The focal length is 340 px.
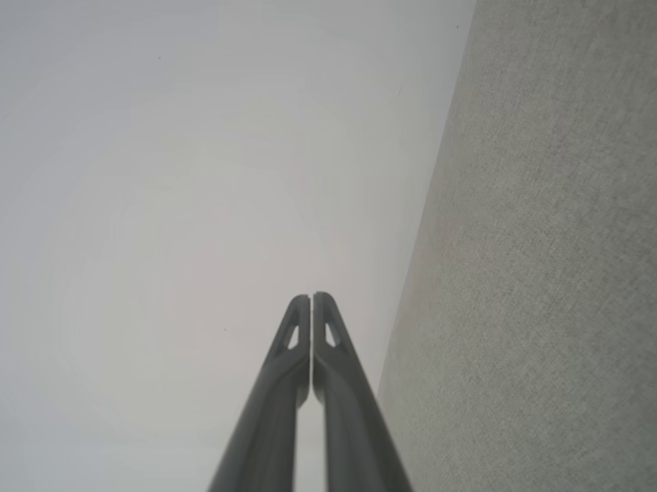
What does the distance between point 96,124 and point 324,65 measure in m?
0.33

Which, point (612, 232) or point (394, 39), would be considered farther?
point (394, 39)

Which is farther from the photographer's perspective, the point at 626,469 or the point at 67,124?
the point at 67,124

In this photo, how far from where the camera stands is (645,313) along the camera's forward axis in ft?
0.45

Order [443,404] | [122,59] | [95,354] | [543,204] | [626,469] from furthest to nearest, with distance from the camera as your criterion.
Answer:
[95,354] > [122,59] > [443,404] > [543,204] > [626,469]

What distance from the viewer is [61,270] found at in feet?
1.75

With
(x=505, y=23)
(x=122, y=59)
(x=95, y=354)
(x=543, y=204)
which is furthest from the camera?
(x=95, y=354)

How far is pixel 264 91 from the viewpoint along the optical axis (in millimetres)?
465

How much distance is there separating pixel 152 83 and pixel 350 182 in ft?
1.03

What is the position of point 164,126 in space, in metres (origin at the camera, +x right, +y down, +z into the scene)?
(-0.233, -0.171, 0.464)

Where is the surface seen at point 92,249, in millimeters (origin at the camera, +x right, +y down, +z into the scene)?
(-389, 7, 527)

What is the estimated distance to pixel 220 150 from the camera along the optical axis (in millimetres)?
490

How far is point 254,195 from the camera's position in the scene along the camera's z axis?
1.724ft

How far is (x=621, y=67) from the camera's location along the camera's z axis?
0.490 ft

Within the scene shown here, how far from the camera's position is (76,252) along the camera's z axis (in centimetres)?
52.5

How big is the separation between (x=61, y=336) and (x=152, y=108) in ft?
1.52

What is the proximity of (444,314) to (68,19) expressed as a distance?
55.9cm

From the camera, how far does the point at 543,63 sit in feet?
0.66

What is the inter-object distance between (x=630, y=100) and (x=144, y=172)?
1.744 feet

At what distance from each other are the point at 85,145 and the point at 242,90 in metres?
0.24

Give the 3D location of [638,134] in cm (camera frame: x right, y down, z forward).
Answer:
(12.7, -4.6, 14.2)

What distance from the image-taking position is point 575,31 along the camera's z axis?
176 mm

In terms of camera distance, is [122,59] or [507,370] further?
[122,59]
